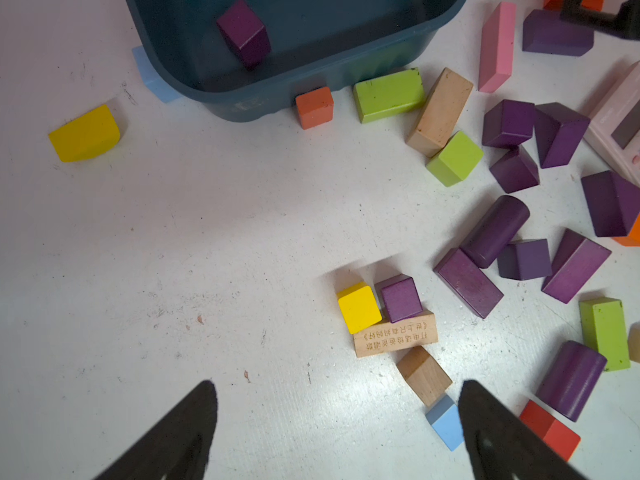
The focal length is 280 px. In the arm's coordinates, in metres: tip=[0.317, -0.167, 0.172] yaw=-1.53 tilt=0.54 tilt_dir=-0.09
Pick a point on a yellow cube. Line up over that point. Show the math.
Yellow cube: at (359, 308)
Spot straight below the gripper: (325, 313)
Error right in the picture ≈ 0.027 m
Error up in the picture ≈ 0.009 m
Picture right, in the arm's axes = (cos(yaw), sin(yaw)) = (cos(-1.53), sin(-1.53)) = (0.041, -0.999)
Picture up, in the arm's axes = (-sin(yaw), cos(yaw)) = (0.999, 0.041)
Move = error right × picture right + error up × picture up = 0.027 × (0.041, -0.999) + 0.009 × (0.999, 0.041) = (0.010, -0.027) m
Goal = tip + move = (0.317, -0.167) + (0.010, -0.027) = (0.327, -0.194) m
Distance to move = √(0.010² + (-0.027)²) = 0.029 m
Lined up already (within 0.02 m)? 0.029 ≥ 0.02, so no
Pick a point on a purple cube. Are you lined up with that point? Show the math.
Purple cube: at (401, 299)
Spot straight below the gripper: (325, 313)
Error right in the picture ≈ 0.062 m
Error up in the picture ≈ 0.015 m
Picture right, in the arm's axes = (cos(yaw), sin(yaw)) = (cos(-1.53), sin(-1.53)) = (0.041, -0.999)
Picture up, in the arm's axes = (-sin(yaw), cos(yaw)) = (0.999, 0.041)
Move = error right × picture right + error up × picture up = 0.062 × (0.041, -0.999) + 0.015 × (0.999, 0.041) = (0.018, -0.061) m
Goal = tip + move = (0.317, -0.167) + (0.018, -0.061) = (0.335, -0.228) m
Distance to move = √(0.018² + (-0.061)²) = 0.064 m
Lined up (within 0.02 m)? 0.064 ≥ 0.02, so no
